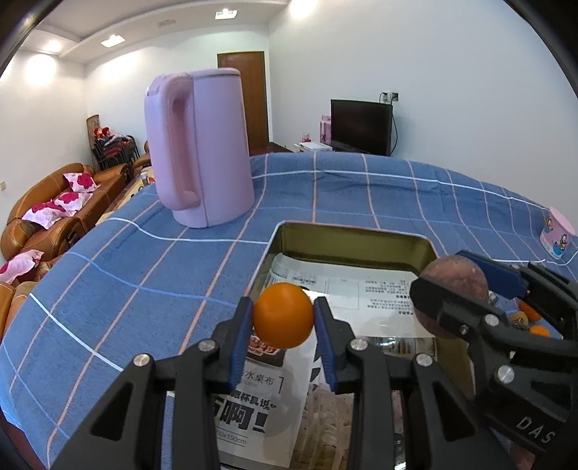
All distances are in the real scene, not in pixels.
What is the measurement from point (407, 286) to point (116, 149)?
3988 millimetres

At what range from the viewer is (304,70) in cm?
221.0

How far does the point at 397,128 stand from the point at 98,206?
9.122 ft

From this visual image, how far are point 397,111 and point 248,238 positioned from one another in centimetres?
168.3

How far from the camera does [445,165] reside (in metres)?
1.06

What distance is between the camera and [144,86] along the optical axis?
2.52 m

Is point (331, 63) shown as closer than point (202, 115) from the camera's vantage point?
No

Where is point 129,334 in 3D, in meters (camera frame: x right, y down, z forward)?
(-0.139, 0.079, 0.153)

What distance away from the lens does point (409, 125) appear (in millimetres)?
1222

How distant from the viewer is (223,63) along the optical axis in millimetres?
2852

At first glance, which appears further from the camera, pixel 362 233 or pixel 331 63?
pixel 331 63

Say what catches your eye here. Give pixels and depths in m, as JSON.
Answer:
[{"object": "small orange fruit", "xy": [283, 315], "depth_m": 0.107}, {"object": "tin box", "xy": [352, 240], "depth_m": 0.205}]

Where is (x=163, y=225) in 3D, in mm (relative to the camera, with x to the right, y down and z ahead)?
(-181, -34, 301)

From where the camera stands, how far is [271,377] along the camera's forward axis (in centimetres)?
13.1

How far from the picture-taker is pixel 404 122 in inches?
49.39

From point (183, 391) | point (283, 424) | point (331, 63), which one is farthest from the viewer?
point (331, 63)

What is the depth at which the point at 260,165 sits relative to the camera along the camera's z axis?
38.9cm

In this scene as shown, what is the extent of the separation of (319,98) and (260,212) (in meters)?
2.56
